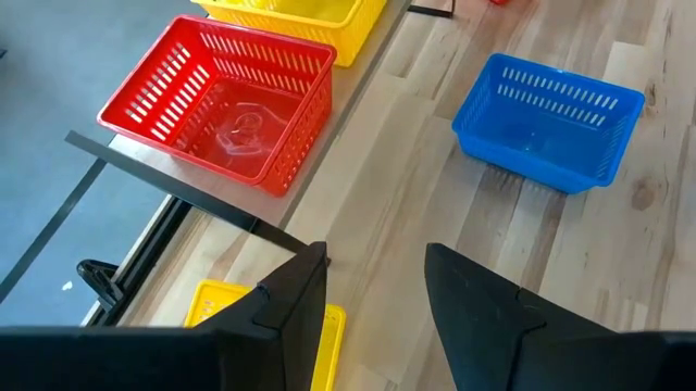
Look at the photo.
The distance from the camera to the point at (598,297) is 333 mm.
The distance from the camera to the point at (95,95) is 1738 mm.
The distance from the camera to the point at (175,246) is 438 mm.
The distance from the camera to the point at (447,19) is 507 mm.
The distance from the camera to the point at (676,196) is 356 mm.
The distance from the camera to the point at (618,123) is 364 mm.
